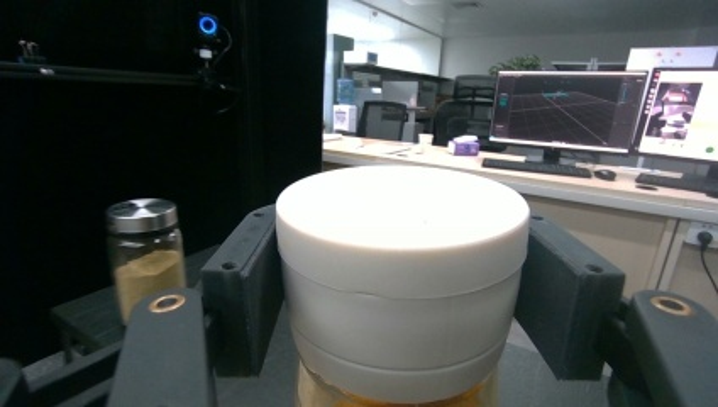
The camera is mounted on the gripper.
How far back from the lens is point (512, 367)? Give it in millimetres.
Point (512, 367) sits about 299 millimetres away.
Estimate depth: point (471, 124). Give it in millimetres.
Approximately 2512 millimetres.
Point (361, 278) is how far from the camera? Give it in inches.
2.6 inches from the camera.
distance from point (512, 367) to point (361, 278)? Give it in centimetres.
It's about 29.1 centimetres.
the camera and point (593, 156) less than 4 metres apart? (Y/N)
Y
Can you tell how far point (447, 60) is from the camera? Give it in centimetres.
The depth is 511.2 centimetres.
